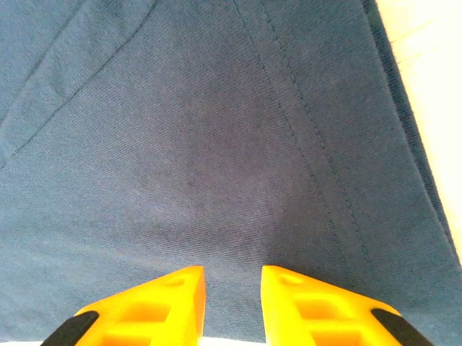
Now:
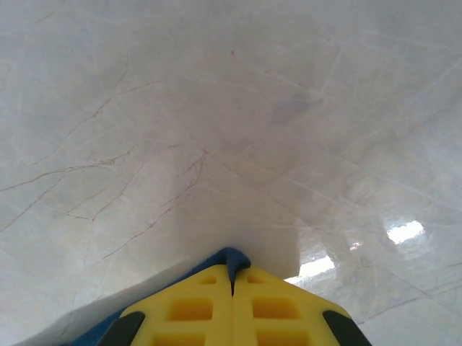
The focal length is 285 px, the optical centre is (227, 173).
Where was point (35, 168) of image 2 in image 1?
out of view
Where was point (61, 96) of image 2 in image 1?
out of view
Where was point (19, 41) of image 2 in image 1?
out of view
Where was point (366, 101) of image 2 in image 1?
out of view
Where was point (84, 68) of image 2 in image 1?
out of view
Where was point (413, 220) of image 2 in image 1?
out of view
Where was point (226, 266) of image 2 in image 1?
on the gripper
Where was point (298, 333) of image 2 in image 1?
on the gripper
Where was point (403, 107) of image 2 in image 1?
out of view
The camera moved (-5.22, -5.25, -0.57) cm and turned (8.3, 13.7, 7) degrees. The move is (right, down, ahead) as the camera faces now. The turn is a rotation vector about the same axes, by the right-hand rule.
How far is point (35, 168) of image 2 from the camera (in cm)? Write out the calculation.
Match in image 1: out of view, so can't triangulate
Depth ≈ 8.6 cm
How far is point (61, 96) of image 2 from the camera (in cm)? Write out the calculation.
Match in image 1: out of view, so can't triangulate
Depth ≈ 7.7 cm
